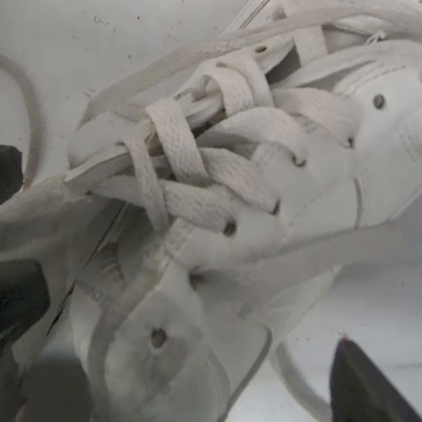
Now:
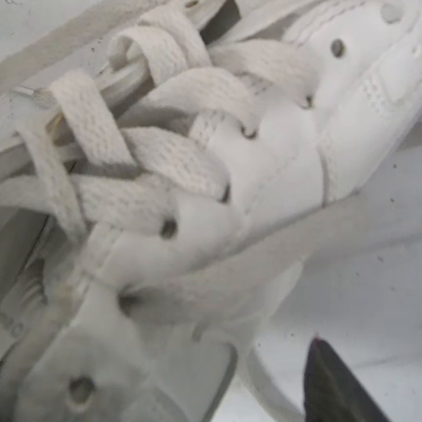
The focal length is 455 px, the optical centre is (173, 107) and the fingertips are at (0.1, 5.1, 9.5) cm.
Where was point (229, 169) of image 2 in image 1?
[280, 189]
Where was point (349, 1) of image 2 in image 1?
[391, 65]
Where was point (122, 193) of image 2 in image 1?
[197, 197]
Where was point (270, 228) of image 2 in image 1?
[309, 240]
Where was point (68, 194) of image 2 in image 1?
[157, 193]
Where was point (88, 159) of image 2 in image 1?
[172, 168]
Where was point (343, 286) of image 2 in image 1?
[388, 292]
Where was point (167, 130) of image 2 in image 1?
[234, 153]
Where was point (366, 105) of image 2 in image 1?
[401, 150]
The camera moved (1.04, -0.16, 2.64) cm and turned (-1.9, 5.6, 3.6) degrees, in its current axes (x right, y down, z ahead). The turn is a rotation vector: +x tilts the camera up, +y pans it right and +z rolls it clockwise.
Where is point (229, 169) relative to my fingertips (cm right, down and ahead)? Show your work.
In image 1: (280, 189)
Lens distortion: small
Without the rotation = (280, 189) rotated by (1.9, -5.6, -3.6) degrees = (238, 167)
Parallax in x = 238 - 229 = 9 px, too small to triangulate
Depth ≈ 9.7 cm
Right of the camera = (x - centre x) * depth / focal length = (229 - 173) * 9.7 / 455 = 1.2 cm
Down from the camera = (y - centre y) * depth / focal length = (169 - 107) * 9.7 / 455 = 1.3 cm
From the fingertips = (right, down, depth) - fingertips = (1.2, 1.3, 9.7) - (0.1, 5.1, 9.5) = (1.1, -3.8, 0.2) cm
Between the fingers? no
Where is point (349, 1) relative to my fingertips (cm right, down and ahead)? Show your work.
In image 1: (391, 65)
Lens distortion: small, but non-square pixels can throw off triangulation
Depth ≈ 11.4 cm
Right of the camera ≈ 4.4 cm
Down from the camera ≈ -2.5 cm
From the fingertips = (right, down, depth) - fingertips = (4.4, -2.5, 11.4) - (0.1, 5.1, 9.5) = (4.3, -7.6, 1.9) cm
Between the fingers? no
